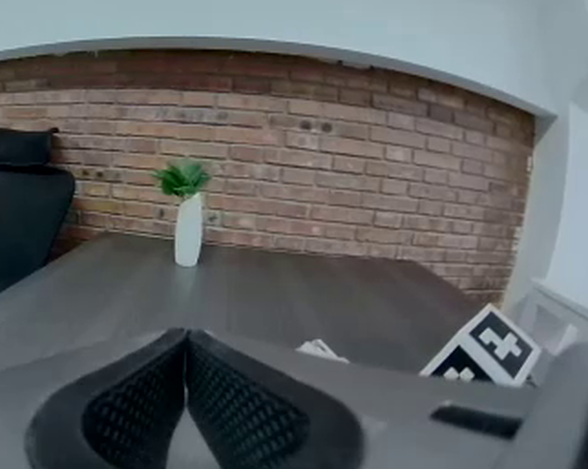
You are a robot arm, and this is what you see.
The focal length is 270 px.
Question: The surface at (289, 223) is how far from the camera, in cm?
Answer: Its depth is about 100.2 cm.

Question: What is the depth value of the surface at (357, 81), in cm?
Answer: Its depth is about 93.6 cm.

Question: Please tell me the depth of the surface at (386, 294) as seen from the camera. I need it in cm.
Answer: It's about 80.6 cm away.

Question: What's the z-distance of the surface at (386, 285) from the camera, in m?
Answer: The depth is 0.871 m.

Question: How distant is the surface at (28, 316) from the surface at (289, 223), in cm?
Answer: About 82.3 cm, straight-line.

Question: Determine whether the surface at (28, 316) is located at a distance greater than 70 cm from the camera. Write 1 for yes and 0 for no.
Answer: 0

